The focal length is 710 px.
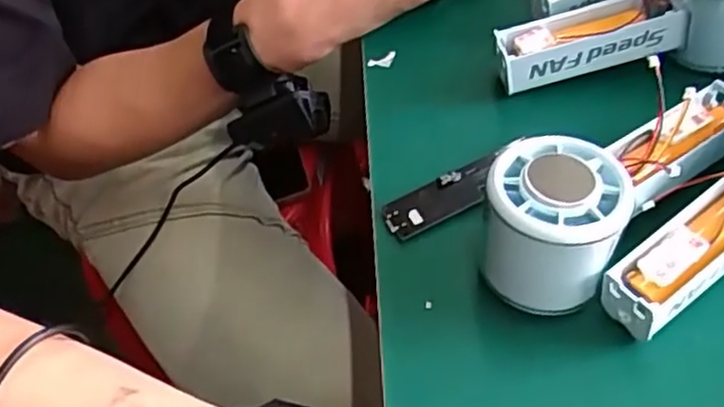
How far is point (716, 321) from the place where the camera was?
0.306 metres

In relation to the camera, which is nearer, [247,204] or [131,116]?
[131,116]

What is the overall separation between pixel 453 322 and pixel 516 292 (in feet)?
0.120

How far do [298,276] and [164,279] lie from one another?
0.108 metres

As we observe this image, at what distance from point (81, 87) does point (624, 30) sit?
0.351 m

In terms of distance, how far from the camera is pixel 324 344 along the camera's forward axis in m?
0.574

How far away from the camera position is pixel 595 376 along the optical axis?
29.4 cm

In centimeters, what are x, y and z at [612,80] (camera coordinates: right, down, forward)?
(14.2, -7.0, 40.4)

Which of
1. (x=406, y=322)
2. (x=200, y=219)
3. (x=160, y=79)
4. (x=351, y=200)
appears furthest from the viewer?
(x=351, y=200)

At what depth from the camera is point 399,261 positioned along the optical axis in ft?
1.145

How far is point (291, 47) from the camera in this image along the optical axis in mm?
440

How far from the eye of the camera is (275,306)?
58.5 centimetres

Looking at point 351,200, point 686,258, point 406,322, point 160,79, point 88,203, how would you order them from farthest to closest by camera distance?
point 351,200 → point 88,203 → point 160,79 → point 406,322 → point 686,258

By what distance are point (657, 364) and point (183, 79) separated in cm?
32.8

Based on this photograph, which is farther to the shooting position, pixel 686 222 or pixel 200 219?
pixel 200 219

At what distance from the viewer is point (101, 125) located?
482 millimetres

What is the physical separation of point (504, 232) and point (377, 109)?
158 millimetres

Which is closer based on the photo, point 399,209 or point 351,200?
point 399,209

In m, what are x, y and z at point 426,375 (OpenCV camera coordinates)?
(0.028, 0.074, 0.308)

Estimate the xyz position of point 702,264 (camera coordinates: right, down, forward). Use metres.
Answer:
(0.139, 0.025, 0.290)

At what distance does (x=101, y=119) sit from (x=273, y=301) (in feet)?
0.661

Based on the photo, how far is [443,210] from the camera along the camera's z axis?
356mm

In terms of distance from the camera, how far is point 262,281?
0.587 metres
